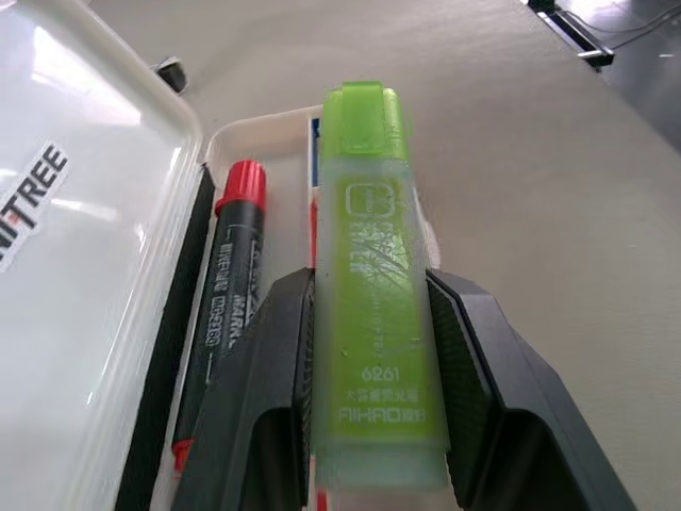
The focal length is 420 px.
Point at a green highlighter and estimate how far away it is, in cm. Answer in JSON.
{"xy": [379, 423], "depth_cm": 7.3}
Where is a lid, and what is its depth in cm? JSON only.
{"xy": [363, 112], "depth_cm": 12.0}
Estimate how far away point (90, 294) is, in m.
0.123
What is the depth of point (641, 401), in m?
0.110
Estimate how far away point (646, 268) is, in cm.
13.6
